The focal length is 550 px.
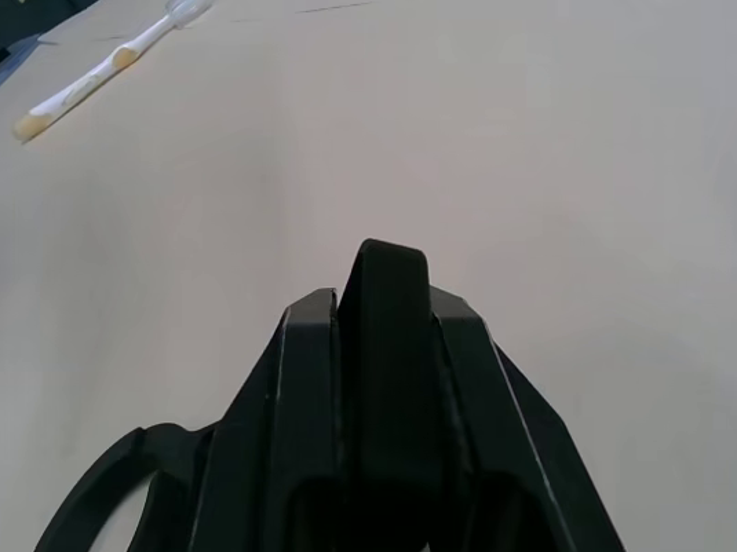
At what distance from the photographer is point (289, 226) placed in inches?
7.88

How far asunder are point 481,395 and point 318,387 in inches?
0.75

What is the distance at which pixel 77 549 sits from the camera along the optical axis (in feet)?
0.424

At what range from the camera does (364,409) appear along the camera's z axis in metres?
0.061

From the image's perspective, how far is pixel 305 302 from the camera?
85mm

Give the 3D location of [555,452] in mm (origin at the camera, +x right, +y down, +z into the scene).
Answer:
(21, 20, 62)

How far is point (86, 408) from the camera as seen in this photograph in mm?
189

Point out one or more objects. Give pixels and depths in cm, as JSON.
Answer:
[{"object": "whole toothbrush", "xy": [106, 65], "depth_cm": 41.7}]

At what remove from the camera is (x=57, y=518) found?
13.1 centimetres

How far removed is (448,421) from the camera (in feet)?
0.208

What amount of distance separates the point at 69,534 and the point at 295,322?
10.1 centimetres

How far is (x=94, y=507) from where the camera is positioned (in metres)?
0.132

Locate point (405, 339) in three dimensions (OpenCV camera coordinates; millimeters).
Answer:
(5, 8, 69)
